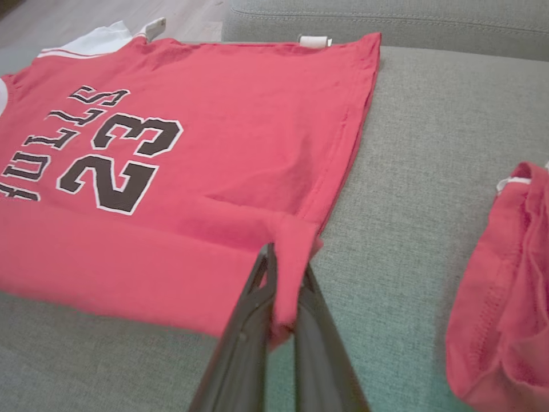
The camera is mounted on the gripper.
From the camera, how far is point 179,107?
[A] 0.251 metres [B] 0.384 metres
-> A
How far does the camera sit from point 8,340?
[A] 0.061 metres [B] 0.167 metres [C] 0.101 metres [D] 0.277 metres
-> B
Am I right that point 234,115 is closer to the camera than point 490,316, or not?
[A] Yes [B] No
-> B
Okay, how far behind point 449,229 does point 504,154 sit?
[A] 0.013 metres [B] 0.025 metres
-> B
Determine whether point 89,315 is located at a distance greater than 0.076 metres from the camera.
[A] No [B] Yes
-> B
